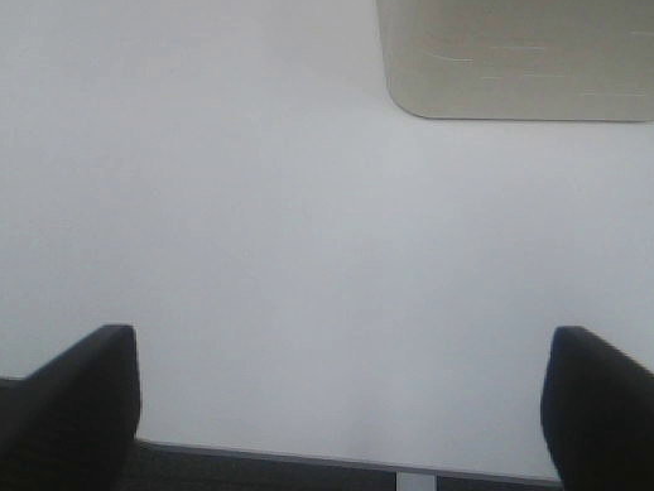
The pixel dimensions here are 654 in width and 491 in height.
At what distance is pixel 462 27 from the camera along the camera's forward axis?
1.195ft

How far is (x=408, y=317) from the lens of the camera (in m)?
0.380

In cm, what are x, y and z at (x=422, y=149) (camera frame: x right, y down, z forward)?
(6.8, -6.8, 44.3)

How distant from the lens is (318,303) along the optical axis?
1.251 feet

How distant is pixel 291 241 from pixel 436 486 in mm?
163

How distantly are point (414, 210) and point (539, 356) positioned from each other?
0.119 metres

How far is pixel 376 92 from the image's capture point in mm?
467

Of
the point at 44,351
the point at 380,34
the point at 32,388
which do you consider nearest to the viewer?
the point at 32,388

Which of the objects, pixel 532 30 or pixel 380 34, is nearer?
pixel 532 30

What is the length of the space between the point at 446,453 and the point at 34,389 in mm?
286

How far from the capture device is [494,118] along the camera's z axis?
0.450m

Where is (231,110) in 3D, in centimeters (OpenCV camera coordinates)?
(-6.9, -9.7, 45.2)

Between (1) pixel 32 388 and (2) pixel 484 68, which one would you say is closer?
(1) pixel 32 388

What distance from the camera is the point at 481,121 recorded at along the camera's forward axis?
45.6 cm

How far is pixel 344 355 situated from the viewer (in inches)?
14.43

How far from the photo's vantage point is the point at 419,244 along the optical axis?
405 mm

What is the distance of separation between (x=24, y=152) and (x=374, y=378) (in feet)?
0.897

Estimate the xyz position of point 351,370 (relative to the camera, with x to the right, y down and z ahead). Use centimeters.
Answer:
(1.4, 7.0, 36.3)

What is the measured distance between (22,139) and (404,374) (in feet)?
0.971

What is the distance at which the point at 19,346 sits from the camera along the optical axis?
361 mm

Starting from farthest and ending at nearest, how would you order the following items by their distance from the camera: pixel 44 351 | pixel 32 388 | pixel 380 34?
pixel 380 34 → pixel 44 351 → pixel 32 388

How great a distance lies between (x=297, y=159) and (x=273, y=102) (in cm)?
5.4

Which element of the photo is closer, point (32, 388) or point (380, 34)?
point (32, 388)
